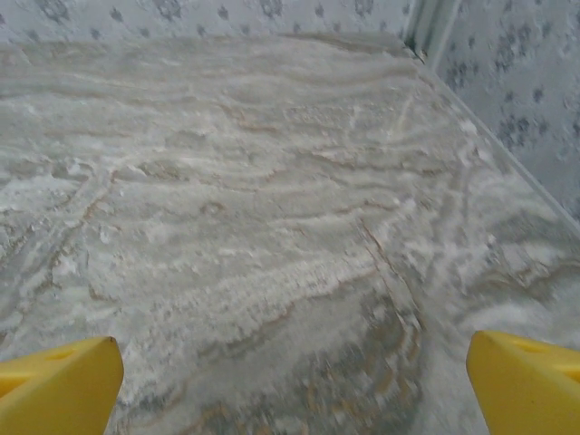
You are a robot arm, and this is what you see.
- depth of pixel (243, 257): 0.205 m
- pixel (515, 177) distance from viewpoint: 0.268 m
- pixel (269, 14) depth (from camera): 0.418 m
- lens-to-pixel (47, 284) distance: 0.187 m
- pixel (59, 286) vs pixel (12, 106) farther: pixel (12, 106)
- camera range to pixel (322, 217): 0.229 m
